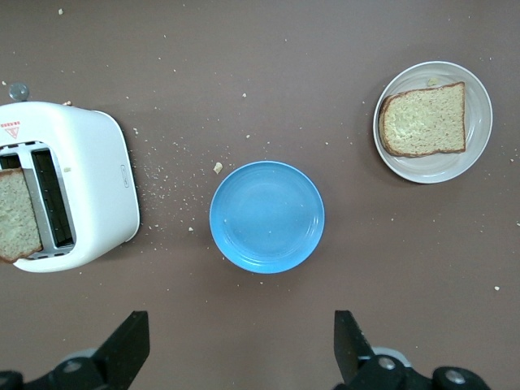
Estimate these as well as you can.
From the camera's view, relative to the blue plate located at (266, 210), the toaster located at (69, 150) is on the left.
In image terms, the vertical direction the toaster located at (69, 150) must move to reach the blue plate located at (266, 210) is down.
